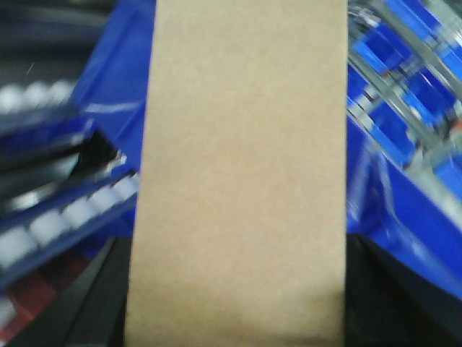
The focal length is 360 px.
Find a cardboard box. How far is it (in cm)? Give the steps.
Pixel: (238, 173)
Endpoints: (141, 173), (345, 174)
Apparent size = √((345 - 141)² + (174 - 173)²) = 204 px
Real size ≈ 5.4 cm
Distance from the camera = focal length × real size / apparent size = 360 × 5.4 / 204 = 9.5 cm
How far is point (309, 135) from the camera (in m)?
0.09
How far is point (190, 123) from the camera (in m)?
0.10
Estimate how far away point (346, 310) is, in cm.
8.6
